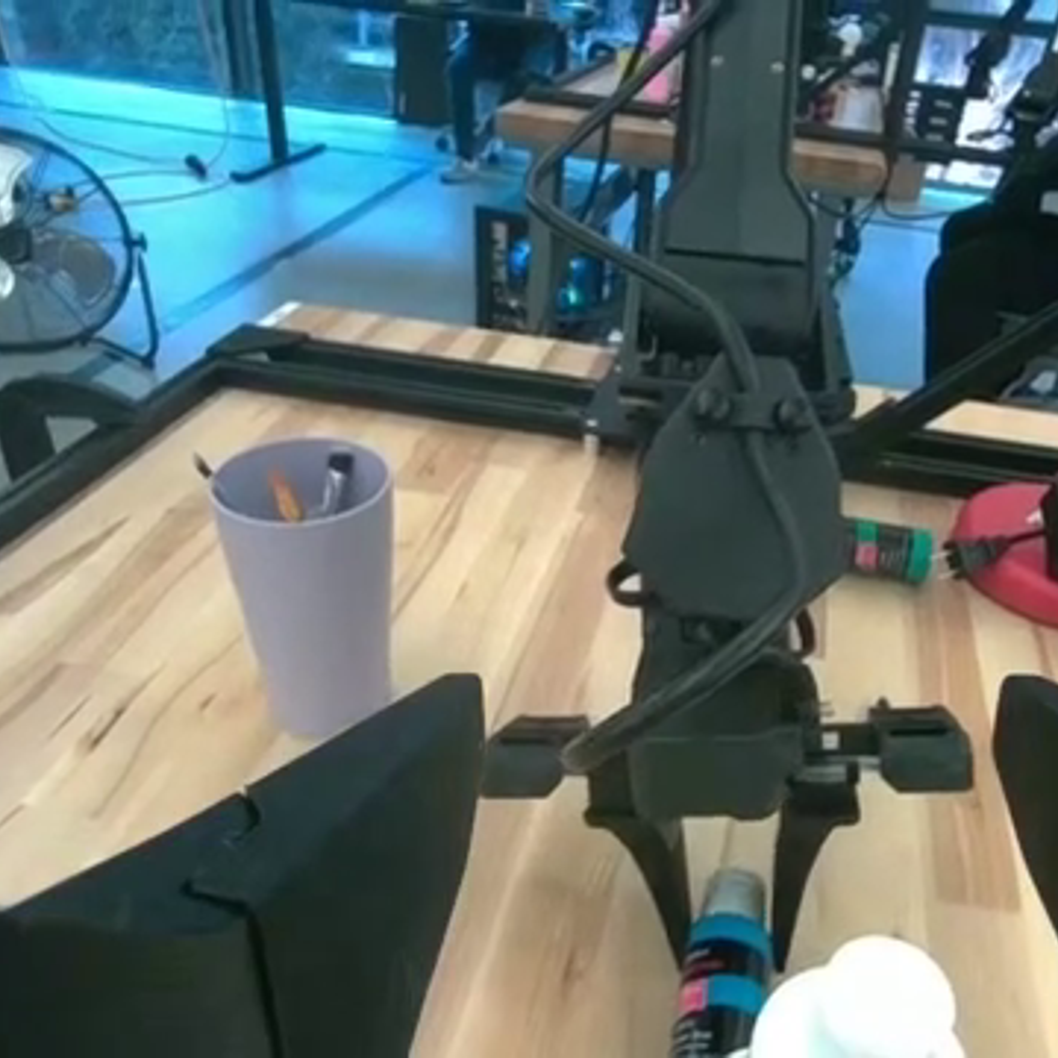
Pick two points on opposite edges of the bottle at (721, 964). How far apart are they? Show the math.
Actual size ≈ 2.9 cm
Opposite edges: (686, 960), (768, 971)
Apparent size = √((768 − 686)² + (971 − 960)²) = 83 px
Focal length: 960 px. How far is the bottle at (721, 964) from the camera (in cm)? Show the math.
Depth = focal length × actual size / apparent size = 960 × 2.9 / 83 = 33.5 cm
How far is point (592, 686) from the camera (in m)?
0.511
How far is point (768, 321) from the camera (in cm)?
34.8
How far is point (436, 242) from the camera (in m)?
3.635
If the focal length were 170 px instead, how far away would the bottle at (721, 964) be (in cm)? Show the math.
Depth = focal length × actual size / apparent size = 170 × 2.9 / 83 = 5.9 cm
